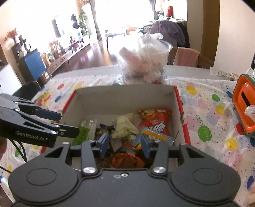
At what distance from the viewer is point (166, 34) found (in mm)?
1441

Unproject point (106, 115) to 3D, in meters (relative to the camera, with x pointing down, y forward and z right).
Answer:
(0.023, 0.379, -0.058)

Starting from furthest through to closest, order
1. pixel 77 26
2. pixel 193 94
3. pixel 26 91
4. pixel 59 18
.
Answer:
1. pixel 77 26
2. pixel 59 18
3. pixel 26 91
4. pixel 193 94

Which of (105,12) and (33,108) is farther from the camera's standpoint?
(105,12)

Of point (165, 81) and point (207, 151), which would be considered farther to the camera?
point (165, 81)

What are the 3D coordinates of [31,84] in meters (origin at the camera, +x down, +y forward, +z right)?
(-0.185, 0.694, -0.727)

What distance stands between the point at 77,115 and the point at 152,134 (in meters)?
0.222

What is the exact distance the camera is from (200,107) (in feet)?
1.137

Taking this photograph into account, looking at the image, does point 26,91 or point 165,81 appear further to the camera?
point 26,91

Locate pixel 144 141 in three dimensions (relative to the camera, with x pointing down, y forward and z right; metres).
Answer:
(0.031, 0.110, 0.018)

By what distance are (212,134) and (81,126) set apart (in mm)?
389

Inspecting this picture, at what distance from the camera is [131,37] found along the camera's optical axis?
14.43 inches

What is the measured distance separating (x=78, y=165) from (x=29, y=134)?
20.1 cm

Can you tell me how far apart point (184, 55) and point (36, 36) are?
10.420 feet

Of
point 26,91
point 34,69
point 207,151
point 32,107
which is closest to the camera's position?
point 32,107

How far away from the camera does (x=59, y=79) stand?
0.642m

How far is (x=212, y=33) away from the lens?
4.301 ft

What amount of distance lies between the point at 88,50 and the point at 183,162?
4.350 m

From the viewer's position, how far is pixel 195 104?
0.357m

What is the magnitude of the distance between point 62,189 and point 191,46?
225.5cm

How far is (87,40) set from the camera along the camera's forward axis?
376.8 centimetres

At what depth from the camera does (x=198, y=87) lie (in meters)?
0.415

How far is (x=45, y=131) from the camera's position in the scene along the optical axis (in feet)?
0.354
